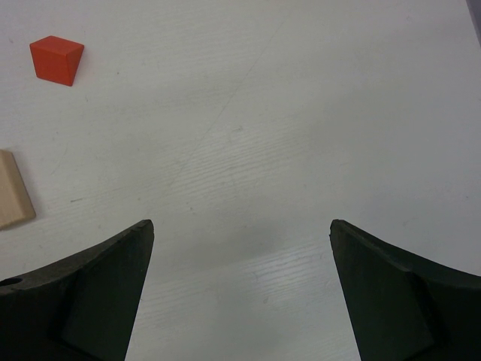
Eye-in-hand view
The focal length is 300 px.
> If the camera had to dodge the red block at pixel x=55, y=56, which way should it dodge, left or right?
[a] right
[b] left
[a]
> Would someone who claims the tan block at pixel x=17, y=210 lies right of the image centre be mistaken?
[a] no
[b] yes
[b]
